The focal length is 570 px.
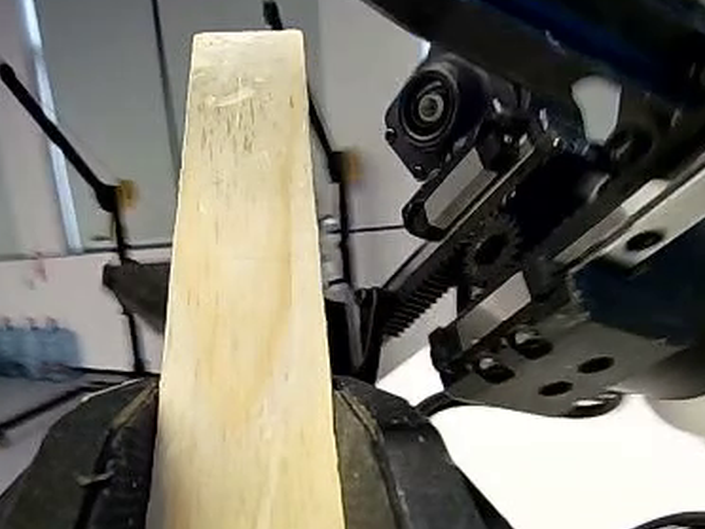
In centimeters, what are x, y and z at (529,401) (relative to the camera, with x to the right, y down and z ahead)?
(5.3, 4.2, 18.1)

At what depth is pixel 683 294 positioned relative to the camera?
17.9 cm

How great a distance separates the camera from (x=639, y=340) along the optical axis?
0.548 feet

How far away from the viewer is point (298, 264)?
10.6 centimetres

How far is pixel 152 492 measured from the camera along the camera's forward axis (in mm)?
75

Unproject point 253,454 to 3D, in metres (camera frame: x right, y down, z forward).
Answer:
(-0.015, 0.029, 0.083)

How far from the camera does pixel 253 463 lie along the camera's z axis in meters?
0.082

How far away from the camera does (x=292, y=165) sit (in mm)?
120

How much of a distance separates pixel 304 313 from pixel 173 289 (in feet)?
0.082

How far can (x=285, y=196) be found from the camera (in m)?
0.115

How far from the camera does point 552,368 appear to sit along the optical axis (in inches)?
6.64

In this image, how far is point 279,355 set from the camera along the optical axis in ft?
0.312

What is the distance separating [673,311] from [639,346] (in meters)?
0.015

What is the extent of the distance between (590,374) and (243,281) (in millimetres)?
117

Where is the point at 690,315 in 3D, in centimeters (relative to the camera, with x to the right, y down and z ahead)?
(9.4, 1.6, 18.1)
